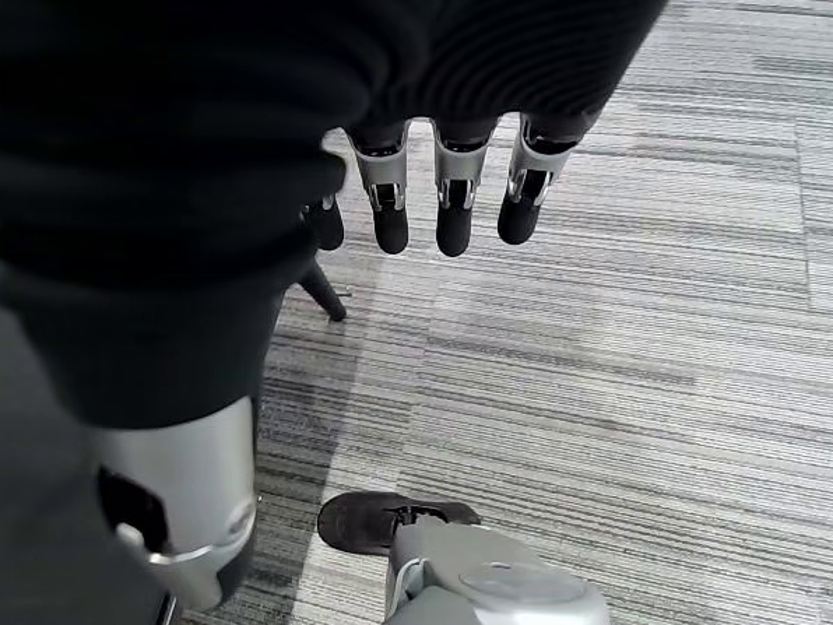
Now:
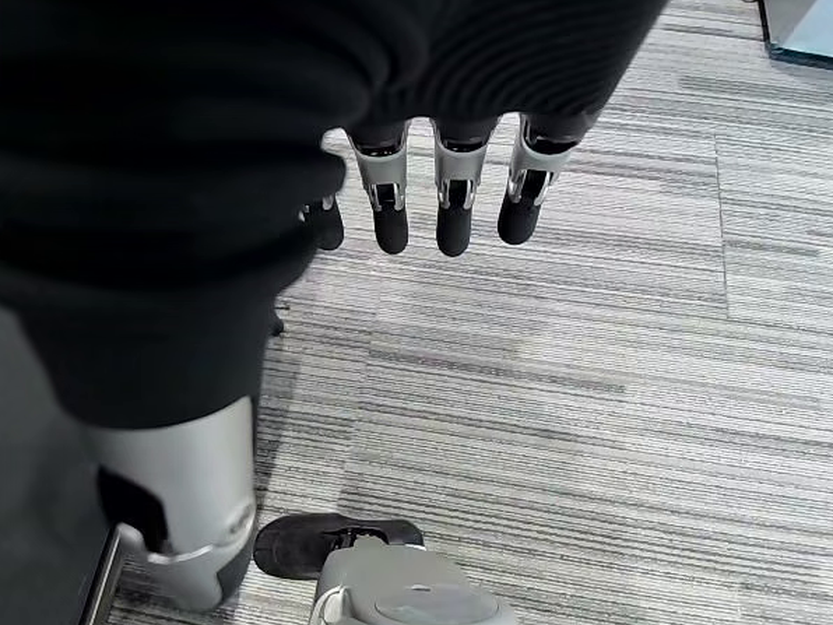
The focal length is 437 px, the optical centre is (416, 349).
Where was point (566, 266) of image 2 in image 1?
[632, 253]
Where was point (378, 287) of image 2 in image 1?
[436, 275]
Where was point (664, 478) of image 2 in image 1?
[737, 475]
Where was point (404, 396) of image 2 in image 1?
[462, 382]
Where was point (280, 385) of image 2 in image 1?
[342, 368]
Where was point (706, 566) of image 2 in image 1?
[782, 569]
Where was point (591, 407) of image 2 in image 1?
[658, 399]
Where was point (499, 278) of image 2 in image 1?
[560, 267]
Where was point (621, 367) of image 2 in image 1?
[691, 358]
